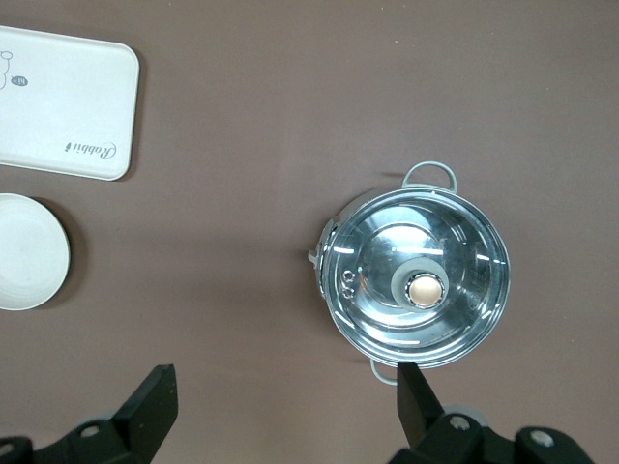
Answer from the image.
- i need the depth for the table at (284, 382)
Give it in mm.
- 645 millimetres, roughly.
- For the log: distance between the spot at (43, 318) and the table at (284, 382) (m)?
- That's roughly 0.44 metres.
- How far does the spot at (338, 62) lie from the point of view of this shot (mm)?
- Depth: 586 millimetres.
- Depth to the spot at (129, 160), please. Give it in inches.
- Approximately 24 inches.
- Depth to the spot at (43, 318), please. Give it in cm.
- Close to 66 centimetres.
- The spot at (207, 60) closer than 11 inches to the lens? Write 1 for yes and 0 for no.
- 0
